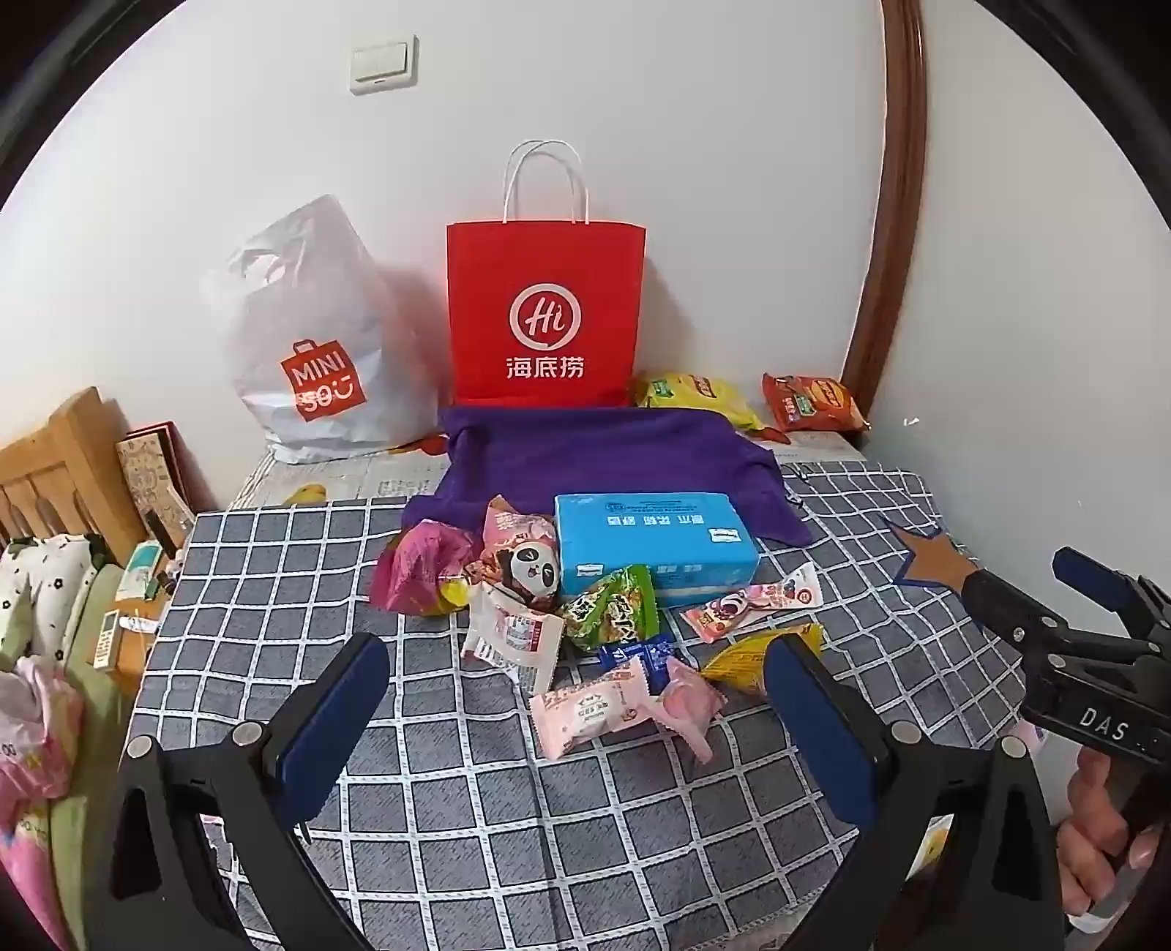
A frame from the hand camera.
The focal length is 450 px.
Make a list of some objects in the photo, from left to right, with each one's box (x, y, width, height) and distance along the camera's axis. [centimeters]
white plastic bag: [204, 195, 233, 268], 41.6 cm
pink snack packet: [369, 519, 112, 97], 30.4 cm
purple cloth: [403, 406, 409, 140], 51.9 cm
red paper bag: [447, 140, 199, 267], 49.9 cm
panda snack packet: [462, 582, 102, 115], 27.6 cm
panda snack packet: [469, 496, 92, 116], 30.6 cm
pink snack packet: [531, 658, 121, 102], 25.9 cm
blue tissue pack: [555, 493, 205, 114], 33.4 cm
green snack packet: [560, 565, 98, 85], 30.8 cm
blue snack packet: [596, 631, 79, 64], 29.7 cm
yellow snack packet: [638, 373, 128, 58], 61.7 cm
pink snack packet: [646, 656, 80, 108], 24.3 cm
pink snack packet: [682, 561, 141, 82], 34.3 cm
yellow snack packet: [700, 622, 124, 75], 27.2 cm
red snack bag: [762, 374, 107, 58], 65.4 cm

